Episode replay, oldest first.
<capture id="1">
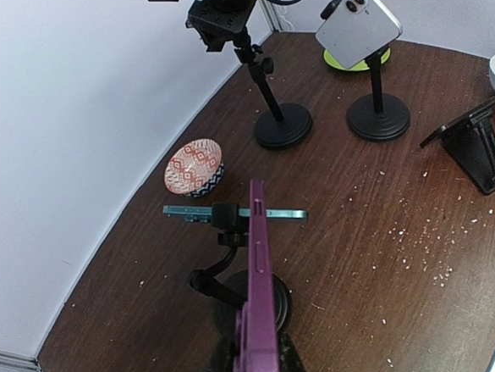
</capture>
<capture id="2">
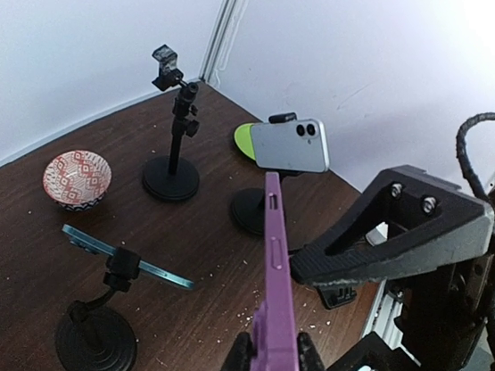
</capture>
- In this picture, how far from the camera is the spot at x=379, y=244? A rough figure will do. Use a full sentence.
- The spot at x=379, y=244 sits 10 centimetres from the camera.
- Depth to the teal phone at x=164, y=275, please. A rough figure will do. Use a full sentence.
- The camera is separated from the teal phone at x=164, y=275 by 28 centimetres.
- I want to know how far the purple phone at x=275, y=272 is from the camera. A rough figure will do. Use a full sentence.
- The estimated depth of the purple phone at x=275, y=272 from the camera is 9 centimetres.
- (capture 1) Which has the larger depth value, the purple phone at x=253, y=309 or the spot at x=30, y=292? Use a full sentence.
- Between the spot at x=30, y=292 and the purple phone at x=253, y=309, the one that lies farther from the camera is the spot at x=30, y=292.
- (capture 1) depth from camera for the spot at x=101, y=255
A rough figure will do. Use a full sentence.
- The camera depth at the spot at x=101, y=255 is 55 centimetres.
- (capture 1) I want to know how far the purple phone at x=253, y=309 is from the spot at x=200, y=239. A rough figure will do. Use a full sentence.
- Measured in 3D, the distance from the purple phone at x=253, y=309 to the spot at x=200, y=239 is 41 centimetres.
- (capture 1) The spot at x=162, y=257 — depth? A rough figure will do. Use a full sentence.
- Measured from the camera, the spot at x=162, y=257 is 48 centimetres away.
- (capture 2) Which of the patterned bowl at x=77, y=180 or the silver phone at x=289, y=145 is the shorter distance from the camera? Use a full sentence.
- Between the patterned bowl at x=77, y=180 and the silver phone at x=289, y=145, the one more in the foreground is the silver phone.
